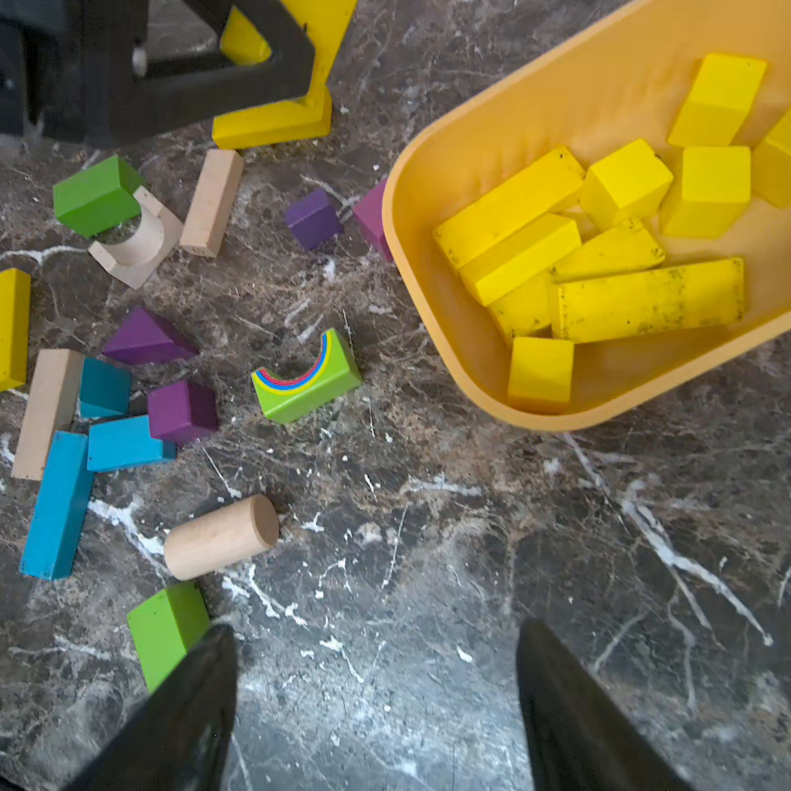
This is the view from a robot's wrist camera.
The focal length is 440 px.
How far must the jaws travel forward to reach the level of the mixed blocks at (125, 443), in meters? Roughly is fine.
about 0.19 meters
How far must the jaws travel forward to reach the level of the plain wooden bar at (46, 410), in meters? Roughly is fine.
about 0.21 meters
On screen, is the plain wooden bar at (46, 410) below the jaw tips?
no
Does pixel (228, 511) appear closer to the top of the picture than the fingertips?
yes
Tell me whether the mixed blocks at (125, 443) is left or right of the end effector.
left
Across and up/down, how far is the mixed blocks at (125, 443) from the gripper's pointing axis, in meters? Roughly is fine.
left 0.17 meters, down 0.07 meters
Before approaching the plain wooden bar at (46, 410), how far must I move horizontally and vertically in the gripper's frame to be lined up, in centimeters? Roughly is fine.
left 24 centimeters, down 7 centimeters
